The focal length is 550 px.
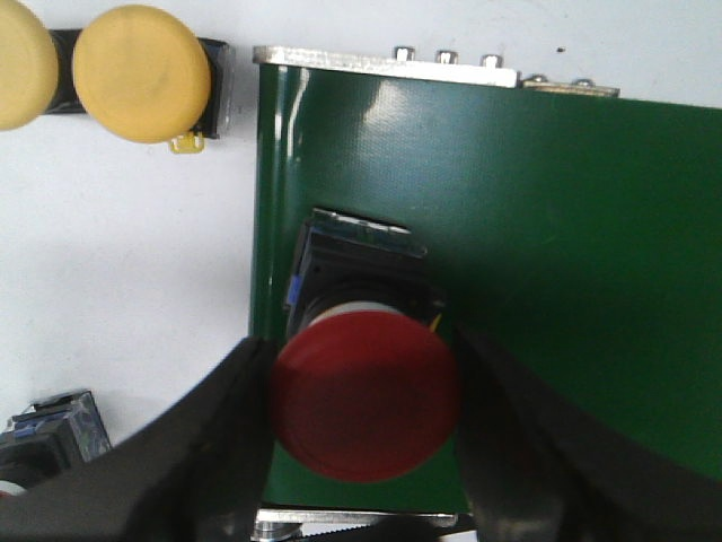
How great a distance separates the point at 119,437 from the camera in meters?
0.265

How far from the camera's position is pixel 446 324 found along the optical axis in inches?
7.34

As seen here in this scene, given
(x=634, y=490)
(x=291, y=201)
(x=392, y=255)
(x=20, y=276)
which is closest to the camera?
(x=634, y=490)

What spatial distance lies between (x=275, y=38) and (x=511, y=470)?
19.3cm

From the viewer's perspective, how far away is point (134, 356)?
0.256m

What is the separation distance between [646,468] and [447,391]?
4.6 centimetres

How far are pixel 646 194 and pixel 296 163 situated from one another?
0.371 feet

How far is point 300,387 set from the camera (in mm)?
109

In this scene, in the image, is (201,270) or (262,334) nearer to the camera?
(262,334)

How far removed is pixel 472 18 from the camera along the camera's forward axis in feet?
0.753

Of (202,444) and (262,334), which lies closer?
(202,444)

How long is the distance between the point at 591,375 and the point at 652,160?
75mm

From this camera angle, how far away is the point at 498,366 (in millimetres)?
104

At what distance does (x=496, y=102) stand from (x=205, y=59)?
3.47 inches

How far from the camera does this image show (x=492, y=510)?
97 mm

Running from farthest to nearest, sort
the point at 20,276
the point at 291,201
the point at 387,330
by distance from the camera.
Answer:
the point at 20,276, the point at 291,201, the point at 387,330

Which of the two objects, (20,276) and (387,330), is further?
(20,276)

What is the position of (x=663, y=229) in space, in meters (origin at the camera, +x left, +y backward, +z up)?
(-0.099, -0.183, 0.005)

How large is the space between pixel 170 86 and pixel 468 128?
0.294 feet

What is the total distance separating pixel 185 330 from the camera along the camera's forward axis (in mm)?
255

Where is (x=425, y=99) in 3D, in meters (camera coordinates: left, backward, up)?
(-0.020, -0.169, 0.045)

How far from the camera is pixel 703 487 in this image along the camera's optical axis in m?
0.066

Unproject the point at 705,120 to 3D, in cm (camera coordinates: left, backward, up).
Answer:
(-10.8, -17.5, 3.9)
